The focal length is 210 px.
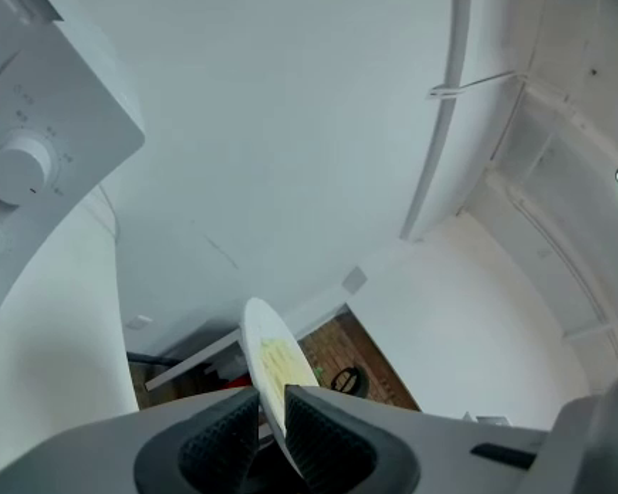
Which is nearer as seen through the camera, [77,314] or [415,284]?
[77,314]

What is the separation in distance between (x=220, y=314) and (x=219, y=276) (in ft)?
1.284

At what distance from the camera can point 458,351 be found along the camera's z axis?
1.613m

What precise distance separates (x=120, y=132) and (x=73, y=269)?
32.5 centimetres

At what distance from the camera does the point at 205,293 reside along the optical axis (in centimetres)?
97.5

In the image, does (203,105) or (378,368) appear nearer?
(203,105)

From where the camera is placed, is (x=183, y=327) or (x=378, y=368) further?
(x=378, y=368)

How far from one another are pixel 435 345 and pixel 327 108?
1937mm

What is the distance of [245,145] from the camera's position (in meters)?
0.613

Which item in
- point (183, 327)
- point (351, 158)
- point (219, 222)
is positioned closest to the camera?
point (219, 222)

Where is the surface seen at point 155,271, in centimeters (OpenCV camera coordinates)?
(-59.2, 8.2, 70.4)

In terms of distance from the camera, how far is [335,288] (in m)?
1.995

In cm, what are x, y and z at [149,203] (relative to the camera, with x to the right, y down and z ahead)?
(-46.2, -14.5, 53.6)

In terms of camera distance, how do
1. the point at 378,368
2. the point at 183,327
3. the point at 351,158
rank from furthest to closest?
1. the point at 378,368
2. the point at 183,327
3. the point at 351,158

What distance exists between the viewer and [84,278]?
255mm

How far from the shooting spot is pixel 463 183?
1.840 meters

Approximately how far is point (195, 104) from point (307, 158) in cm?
43.1

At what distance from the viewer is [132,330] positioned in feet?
2.671

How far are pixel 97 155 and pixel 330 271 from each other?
5.299ft

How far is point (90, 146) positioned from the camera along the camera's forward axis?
9.4cm

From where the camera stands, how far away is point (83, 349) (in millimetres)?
182

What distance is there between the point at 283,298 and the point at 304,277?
0.240m

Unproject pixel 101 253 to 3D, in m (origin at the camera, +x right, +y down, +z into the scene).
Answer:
(-0.436, -0.003, 0.335)
